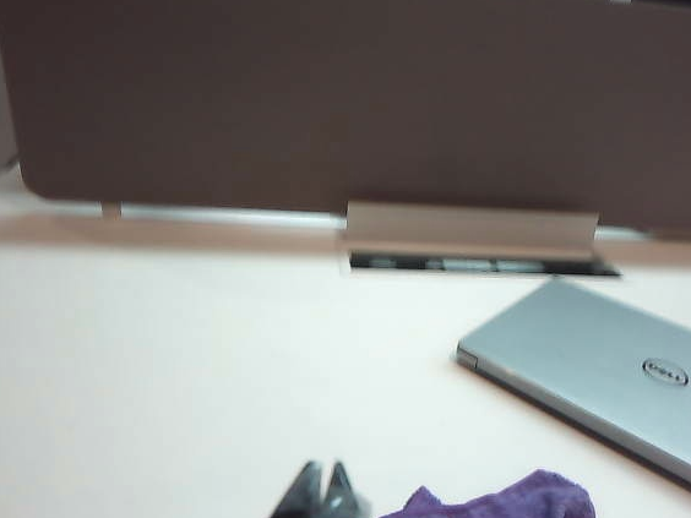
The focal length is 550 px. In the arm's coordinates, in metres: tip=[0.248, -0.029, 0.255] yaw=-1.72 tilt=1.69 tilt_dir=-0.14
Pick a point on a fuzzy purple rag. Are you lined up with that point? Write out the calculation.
Fuzzy purple rag: pixel (544, 513)
Spot straight below the gripper: below the picture
Offset right in the picture ≈ 0.130 m
Offset up in the picture ≈ 0.202 m
Picture right, in the arm's axes = (cos(yaw), sin(yaw)) = (cos(-1.72), sin(-1.72)) = (-0.149, -0.989)
Picture up, in the arm's axes = (-sin(yaw), cos(yaw)) = (0.989, -0.149)
Move = offset right × picture right + offset up × picture up = 0.130 × (-0.149, -0.989) + 0.202 × (0.989, -0.149) = (0.180, -0.159) m
New position = tip + move = (0.248, -0.029) + (0.180, -0.159) = (0.428, -0.188) m
Length of the move = √(0.180² + (-0.159)²) = 0.240 m
Lined up (within 0.02 m)? 0.240 ≥ 0.02, so no
